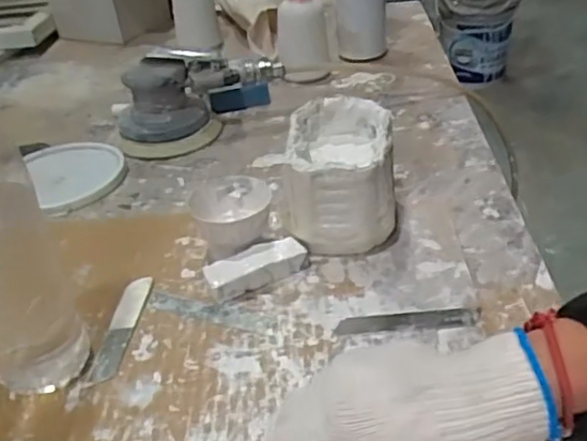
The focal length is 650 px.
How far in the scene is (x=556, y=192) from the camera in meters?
1.877

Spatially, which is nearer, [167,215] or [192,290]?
[192,290]

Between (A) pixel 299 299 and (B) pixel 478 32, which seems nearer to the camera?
(A) pixel 299 299

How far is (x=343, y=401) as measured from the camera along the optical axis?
0.949ft

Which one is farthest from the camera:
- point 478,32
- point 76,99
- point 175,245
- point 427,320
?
point 478,32

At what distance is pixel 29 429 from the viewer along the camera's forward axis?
392mm

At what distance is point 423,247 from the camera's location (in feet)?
1.653

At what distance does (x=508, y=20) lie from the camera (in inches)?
95.39

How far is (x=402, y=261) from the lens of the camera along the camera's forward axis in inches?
19.33

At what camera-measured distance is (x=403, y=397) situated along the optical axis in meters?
0.282

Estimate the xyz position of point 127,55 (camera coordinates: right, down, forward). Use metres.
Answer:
(-0.241, -0.240, 0.944)

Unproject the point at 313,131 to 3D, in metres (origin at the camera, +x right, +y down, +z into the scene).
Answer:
(0.017, -0.075, 0.547)

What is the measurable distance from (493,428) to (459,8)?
242.5 cm

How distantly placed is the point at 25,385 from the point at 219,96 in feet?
1.432

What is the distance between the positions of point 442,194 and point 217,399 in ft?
0.929

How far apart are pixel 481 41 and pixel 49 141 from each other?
2.126 m

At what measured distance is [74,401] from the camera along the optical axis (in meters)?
0.406

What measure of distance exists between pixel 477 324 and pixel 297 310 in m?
0.123

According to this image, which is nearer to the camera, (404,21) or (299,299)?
(299,299)

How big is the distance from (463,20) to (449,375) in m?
2.423

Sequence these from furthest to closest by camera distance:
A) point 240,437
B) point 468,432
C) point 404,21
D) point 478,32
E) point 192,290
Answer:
1. point 478,32
2. point 404,21
3. point 192,290
4. point 240,437
5. point 468,432

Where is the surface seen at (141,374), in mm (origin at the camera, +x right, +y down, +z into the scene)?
(-98, 99, 421)

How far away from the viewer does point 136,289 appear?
48.5 cm
